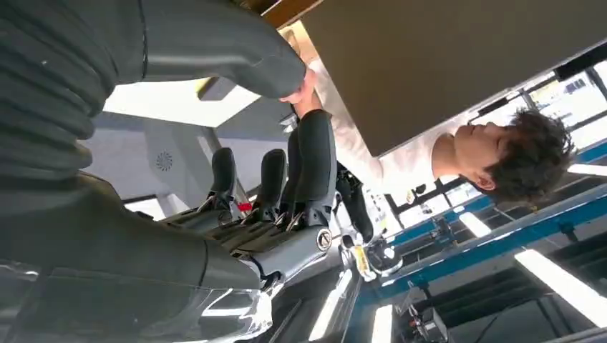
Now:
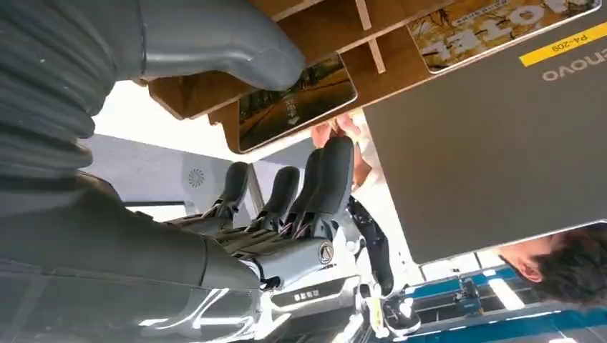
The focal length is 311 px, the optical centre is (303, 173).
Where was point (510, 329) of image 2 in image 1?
[481, 253]
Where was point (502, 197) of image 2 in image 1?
[435, 89]
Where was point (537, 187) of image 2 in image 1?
[461, 74]
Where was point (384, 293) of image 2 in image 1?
[366, 240]
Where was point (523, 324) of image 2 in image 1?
[492, 247]
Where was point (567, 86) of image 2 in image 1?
out of view
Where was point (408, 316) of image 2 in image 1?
[391, 257]
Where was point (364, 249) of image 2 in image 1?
[341, 203]
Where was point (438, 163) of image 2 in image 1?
[382, 72]
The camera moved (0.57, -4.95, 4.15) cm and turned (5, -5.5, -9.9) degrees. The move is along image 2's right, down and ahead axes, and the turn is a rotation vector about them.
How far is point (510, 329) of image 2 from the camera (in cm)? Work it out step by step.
In image 1: (481, 253)
Lens distortion: small
With the camera's turn undone = (481, 253) rotated by (-5, 5.5, 9.9) degrees = (509, 324)
Disparity in y = 324 - 329 = -5 px, too small to triangulate
Estimated depth ~ 379.2 cm
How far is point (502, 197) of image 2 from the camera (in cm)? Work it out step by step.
In image 1: (435, 89)
Lens distortion: small
With the camera's turn undone = (435, 89) rotated by (-5, 5.5, 9.9) degrees = (480, 141)
Disparity in y = 141 - 197 = -56 px
Pixels from centre = 141 - 173 = -32 px
Depth = (focal length * move down - pixels from centre * move ahead) / disparity = (311 * (-4.95) - (-32) * 4.15) / (-56) = (-1539.45 - (-132.8)) / (-56) = -1406.65 / (-56) = 25.1 cm
